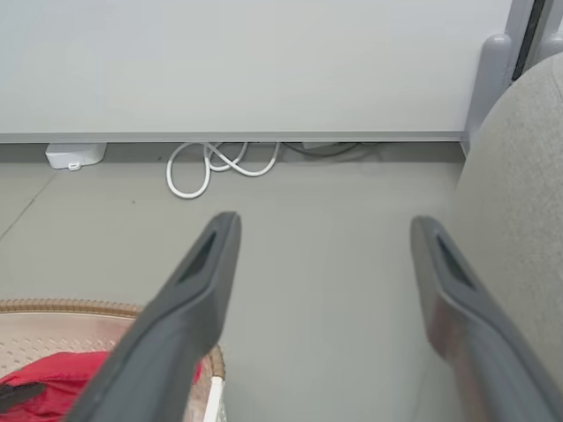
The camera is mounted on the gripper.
- What depth does the camera see the spot at pixel (508, 25) at?
- 54.8cm.
- Is the spot at pixel (494, 346) nearer the camera than the spot at pixel (48, 389) is? Reply YES or NO.
- YES.
- What margin of depth does the spot at pixel (405, 354) have over the spot at pixel (172, 342)?
- 43.3cm.
